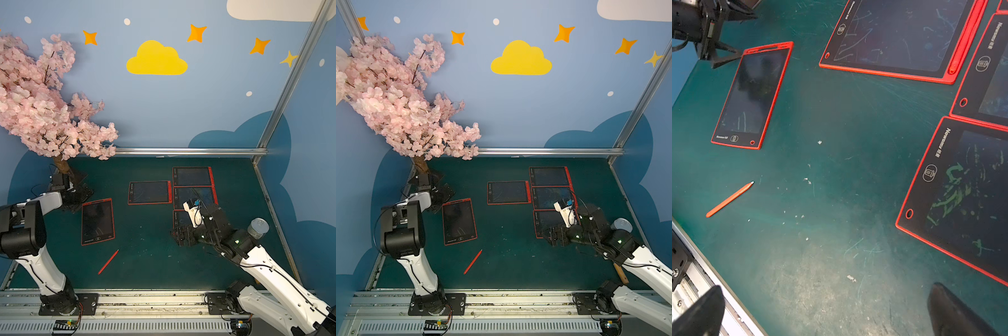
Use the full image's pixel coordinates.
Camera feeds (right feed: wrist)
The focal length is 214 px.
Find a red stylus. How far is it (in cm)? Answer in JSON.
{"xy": [729, 199], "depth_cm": 39.8}
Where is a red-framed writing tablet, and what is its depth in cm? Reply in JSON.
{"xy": [752, 96], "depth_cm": 45.4}
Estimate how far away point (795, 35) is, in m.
0.450
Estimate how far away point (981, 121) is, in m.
0.255
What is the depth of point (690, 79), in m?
0.592
